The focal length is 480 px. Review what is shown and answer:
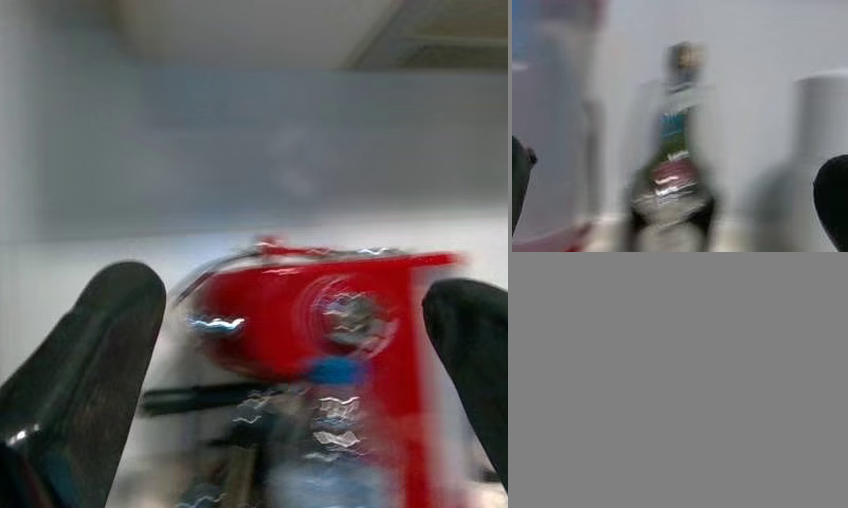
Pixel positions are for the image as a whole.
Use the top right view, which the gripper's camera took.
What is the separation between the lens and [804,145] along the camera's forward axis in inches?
16.60

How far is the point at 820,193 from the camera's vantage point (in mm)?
104

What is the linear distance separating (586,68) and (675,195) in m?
0.132

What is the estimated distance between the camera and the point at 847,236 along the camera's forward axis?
0.312ft

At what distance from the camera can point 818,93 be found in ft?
1.331

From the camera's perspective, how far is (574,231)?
1.288 ft

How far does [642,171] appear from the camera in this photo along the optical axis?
44.0cm

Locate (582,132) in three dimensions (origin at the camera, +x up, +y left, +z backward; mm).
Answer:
(-5, 82, -394)

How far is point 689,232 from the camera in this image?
44.4cm

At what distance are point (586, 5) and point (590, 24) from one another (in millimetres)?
16

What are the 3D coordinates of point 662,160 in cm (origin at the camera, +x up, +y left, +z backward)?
(-3.2, 1.8, -44.4)

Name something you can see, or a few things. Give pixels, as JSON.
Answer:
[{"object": "wine glass", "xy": [664, 232]}]

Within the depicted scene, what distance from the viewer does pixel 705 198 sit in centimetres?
41.9
